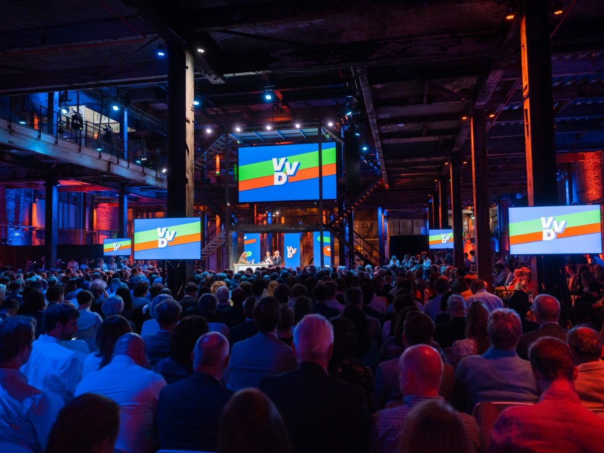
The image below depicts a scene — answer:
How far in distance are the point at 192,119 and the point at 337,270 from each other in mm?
7692

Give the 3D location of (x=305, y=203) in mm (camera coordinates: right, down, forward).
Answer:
(198, -1395, 28062)

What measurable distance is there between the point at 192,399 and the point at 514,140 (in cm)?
1652

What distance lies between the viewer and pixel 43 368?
342 cm

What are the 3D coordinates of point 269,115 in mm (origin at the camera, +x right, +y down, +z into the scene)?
(-1535, -5175, 21975)

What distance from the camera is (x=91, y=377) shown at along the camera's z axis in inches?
111

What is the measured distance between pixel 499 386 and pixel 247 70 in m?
7.86

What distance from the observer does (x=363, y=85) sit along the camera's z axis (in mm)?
10135

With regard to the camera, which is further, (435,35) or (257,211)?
(257,211)

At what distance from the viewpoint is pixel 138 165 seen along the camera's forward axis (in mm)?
23364

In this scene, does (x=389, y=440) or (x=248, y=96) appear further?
(x=248, y=96)

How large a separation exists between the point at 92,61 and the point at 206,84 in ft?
16.5

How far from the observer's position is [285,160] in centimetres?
2096

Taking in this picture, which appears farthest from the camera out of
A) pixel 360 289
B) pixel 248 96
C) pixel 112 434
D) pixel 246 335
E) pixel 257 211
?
pixel 257 211

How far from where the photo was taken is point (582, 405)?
2.13 meters

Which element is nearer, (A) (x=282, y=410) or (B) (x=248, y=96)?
(A) (x=282, y=410)

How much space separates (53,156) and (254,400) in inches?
728

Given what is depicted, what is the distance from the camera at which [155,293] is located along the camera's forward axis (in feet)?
24.0

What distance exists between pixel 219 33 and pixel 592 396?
311 inches

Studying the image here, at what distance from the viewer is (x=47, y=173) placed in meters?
21.0

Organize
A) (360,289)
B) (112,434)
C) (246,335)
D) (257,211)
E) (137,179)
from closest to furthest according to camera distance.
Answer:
(112,434), (246,335), (360,289), (137,179), (257,211)

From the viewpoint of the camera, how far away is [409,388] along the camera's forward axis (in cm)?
228

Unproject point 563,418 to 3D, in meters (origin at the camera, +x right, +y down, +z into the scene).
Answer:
(1.13, 0.83, 2.03)
